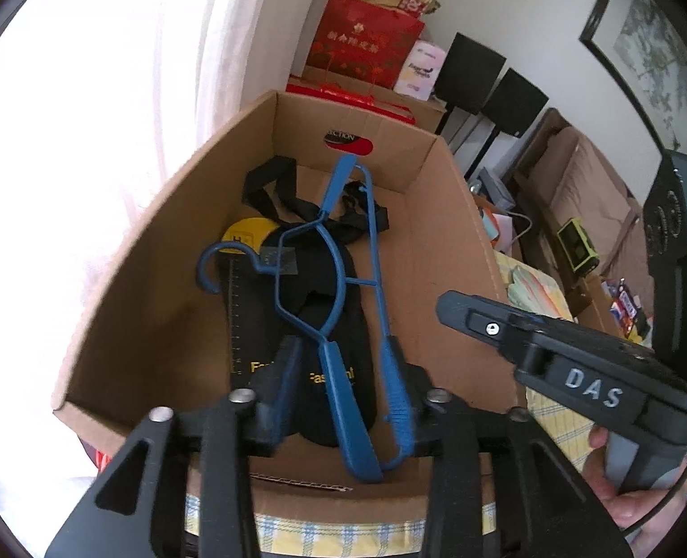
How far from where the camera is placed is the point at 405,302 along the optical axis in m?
0.285

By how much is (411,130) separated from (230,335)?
0.321 metres

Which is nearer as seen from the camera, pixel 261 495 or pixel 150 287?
pixel 261 495

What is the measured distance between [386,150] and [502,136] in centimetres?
95.6

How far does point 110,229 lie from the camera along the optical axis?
26.8 cm

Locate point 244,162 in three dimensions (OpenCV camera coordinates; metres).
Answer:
(-0.107, -0.126, 0.267)

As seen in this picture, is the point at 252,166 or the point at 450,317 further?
the point at 252,166

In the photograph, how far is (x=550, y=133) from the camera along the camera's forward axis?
0.799 metres

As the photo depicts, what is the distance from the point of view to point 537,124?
2.728ft

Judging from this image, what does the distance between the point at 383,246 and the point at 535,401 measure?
0.284m

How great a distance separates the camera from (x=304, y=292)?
0.810 ft

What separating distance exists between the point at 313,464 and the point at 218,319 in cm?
14.1

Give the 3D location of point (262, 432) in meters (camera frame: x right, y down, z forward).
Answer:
(-0.022, 0.042, 0.066)

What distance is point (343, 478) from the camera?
0.170 metres

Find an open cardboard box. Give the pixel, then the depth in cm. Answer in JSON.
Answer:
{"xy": [163, 235], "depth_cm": 14.8}

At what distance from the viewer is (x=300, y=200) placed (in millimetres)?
297

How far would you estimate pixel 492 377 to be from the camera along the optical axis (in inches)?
5.81

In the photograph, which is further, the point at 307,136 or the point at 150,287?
the point at 307,136

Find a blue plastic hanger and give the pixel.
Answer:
(338, 294)
